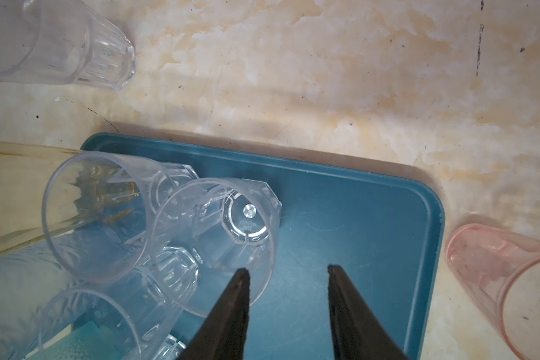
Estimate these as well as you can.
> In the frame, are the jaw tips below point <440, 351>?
no
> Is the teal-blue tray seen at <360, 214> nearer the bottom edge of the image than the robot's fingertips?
no
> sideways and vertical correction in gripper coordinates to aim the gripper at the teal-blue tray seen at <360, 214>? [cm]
right by 7.2 centimetres / down by 5.0 centimetres
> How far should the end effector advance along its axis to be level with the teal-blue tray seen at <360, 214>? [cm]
11.0 centimetres
